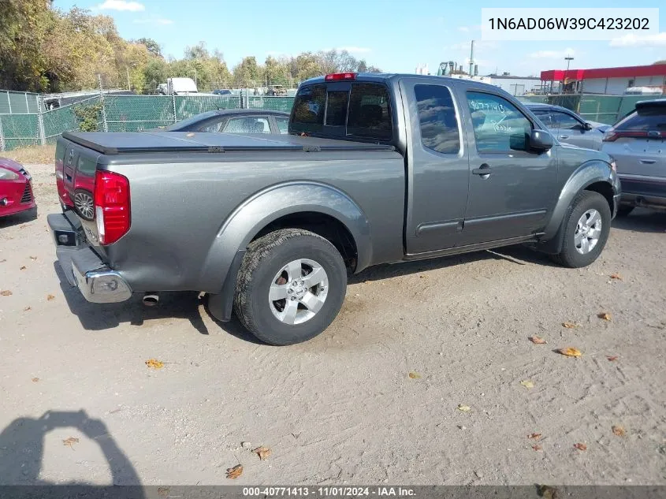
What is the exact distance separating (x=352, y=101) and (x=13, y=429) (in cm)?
366

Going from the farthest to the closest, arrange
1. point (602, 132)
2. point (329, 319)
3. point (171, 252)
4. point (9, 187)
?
1. point (602, 132)
2. point (9, 187)
3. point (329, 319)
4. point (171, 252)

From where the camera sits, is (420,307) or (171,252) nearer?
(171,252)

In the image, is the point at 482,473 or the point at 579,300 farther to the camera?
the point at 579,300

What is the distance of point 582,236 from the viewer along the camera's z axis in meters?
6.01

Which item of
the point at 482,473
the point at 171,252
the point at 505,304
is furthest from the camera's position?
the point at 505,304

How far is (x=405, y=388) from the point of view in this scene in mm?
3607

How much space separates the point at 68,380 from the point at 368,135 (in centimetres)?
302

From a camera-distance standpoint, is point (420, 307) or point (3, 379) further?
point (420, 307)

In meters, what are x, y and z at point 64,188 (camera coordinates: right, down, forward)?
(-2.13, -0.48, 4.33)

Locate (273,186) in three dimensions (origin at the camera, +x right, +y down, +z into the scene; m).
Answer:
(-0.41, -0.44, 3.78)

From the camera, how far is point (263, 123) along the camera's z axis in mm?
7957

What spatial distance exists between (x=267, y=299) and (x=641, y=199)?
6192mm

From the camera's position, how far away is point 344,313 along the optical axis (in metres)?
4.78

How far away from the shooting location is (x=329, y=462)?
2.88m

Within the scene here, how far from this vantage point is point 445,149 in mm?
4676

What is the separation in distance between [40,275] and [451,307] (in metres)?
4.11

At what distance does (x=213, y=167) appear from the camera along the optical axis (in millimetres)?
3533

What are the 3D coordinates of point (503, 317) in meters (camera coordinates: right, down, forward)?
(1.49, 0.59, 4.77)

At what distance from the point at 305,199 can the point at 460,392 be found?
1.69m

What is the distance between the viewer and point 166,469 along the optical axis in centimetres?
282

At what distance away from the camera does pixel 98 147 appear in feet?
11.7

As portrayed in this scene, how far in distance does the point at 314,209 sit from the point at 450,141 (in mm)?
1530
